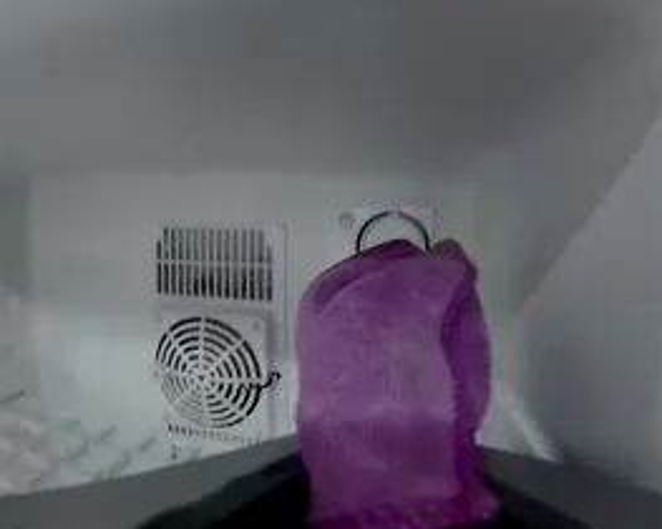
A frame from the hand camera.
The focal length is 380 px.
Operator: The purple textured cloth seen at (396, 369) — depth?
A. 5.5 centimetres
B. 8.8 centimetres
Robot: B.
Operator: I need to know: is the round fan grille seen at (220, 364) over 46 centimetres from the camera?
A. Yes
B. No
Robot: B.
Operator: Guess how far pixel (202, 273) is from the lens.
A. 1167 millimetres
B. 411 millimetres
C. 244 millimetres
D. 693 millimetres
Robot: C.
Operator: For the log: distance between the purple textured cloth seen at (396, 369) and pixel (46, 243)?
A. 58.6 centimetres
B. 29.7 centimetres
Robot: B.
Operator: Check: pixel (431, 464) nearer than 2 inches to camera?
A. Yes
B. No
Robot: B.
